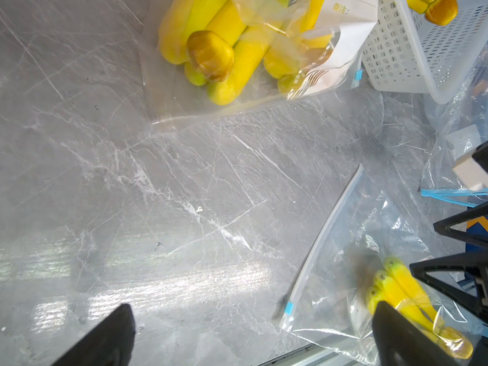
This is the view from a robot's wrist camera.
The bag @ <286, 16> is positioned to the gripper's right.
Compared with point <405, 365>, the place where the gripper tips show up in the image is higher.
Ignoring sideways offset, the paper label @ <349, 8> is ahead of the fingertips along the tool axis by 16.6 centimeters.
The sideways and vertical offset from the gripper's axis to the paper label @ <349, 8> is 7.4 centimeters right and 11.1 centimeters up.
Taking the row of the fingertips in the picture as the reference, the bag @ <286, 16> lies above it.
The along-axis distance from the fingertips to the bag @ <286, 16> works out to 15.0 centimeters.
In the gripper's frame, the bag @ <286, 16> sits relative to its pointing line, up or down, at 10.5 centimeters up.
